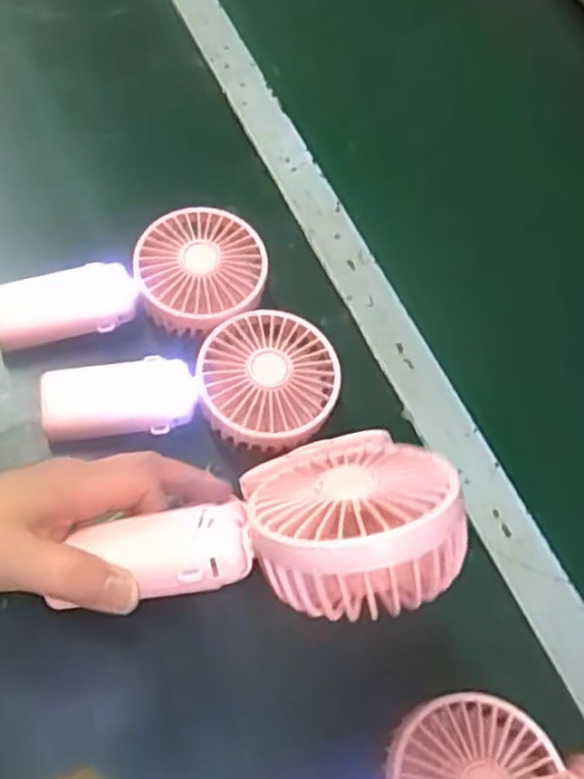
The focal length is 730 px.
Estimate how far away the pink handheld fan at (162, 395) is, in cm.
46.0
